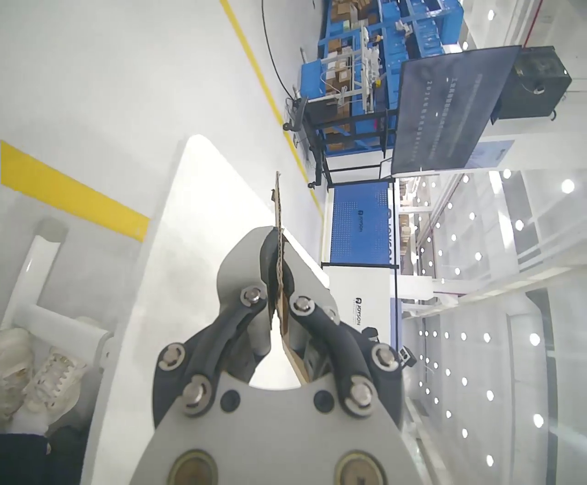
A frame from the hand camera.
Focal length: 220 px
> I need the actual distance from point 340,178 to point 435,344, not the on-screen one. Reply in plain English.
About 18.3 feet.
> I need the actual distance from point 490,322 to point 418,116, not the on-screen one. Reply in plain English.
About 16.3 feet.
> I need the actual distance from point 432,183 to point 240,172, not the on-screen one. Reply in plain English.
About 18.1 feet.
